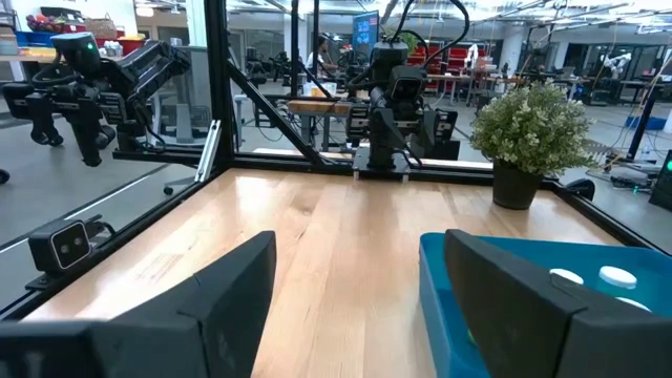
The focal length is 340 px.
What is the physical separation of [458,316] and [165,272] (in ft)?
1.077

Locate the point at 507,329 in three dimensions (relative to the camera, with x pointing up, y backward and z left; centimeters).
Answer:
(-3.1, -7.5, -3.8)

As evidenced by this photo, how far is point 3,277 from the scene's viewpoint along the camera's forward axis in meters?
1.683

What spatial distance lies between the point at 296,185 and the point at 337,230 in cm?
20.0

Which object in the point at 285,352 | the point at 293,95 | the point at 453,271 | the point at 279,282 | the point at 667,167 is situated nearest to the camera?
the point at 453,271

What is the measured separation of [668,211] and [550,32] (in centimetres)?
214.3

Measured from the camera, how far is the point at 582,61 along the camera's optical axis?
3700 millimetres

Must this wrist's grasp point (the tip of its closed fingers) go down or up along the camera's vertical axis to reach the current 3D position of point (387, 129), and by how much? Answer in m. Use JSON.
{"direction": "up", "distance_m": 0.115}

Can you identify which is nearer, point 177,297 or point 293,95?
point 177,297

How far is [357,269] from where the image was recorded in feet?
1.377

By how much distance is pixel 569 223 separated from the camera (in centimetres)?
57.4

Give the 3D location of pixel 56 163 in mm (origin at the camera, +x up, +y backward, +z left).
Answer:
(250, -3158, 2630)

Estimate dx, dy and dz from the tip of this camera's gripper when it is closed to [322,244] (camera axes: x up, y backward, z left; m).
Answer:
(-0.057, -0.365, 0.029)

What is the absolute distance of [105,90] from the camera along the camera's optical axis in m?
0.708

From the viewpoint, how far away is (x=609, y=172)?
316.8 cm

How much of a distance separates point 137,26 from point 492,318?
14.727ft

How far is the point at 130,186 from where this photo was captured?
2741 millimetres

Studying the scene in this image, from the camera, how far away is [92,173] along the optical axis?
2954 millimetres

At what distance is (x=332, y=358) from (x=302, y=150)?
524mm

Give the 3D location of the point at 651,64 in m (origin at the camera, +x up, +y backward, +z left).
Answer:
(1.318, -3.541, -3.317)

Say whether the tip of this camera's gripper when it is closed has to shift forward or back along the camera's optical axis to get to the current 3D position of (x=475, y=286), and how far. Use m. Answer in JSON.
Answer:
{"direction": "back", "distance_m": 0.021}

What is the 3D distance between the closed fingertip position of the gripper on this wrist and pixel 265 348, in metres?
0.231

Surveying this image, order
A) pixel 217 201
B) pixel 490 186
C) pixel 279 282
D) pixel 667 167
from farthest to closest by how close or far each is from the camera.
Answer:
pixel 667 167, pixel 490 186, pixel 217 201, pixel 279 282

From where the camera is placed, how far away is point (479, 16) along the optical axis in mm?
3765

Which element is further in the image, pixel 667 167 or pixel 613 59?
pixel 613 59

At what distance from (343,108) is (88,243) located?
152.7cm
